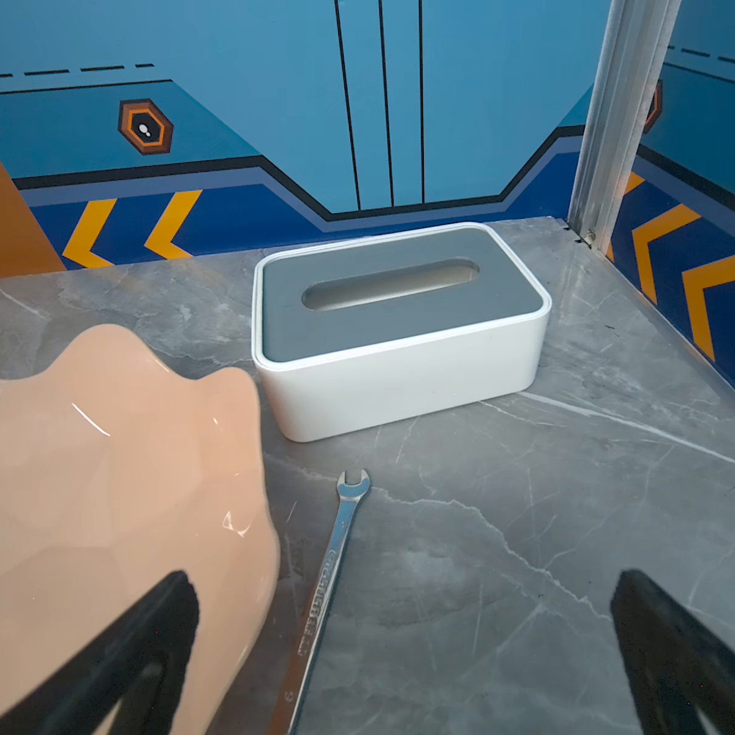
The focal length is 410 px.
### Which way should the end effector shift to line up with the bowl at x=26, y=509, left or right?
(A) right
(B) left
B

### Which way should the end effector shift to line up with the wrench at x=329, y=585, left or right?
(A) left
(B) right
A

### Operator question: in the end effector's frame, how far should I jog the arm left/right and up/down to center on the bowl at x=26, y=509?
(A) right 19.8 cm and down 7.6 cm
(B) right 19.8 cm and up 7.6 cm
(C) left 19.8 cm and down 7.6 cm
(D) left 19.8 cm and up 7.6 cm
C

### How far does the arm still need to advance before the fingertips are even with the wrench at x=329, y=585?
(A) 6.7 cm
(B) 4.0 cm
A

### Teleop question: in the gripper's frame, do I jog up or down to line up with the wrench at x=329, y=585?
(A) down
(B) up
A

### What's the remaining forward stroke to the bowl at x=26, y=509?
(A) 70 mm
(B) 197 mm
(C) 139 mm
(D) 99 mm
D

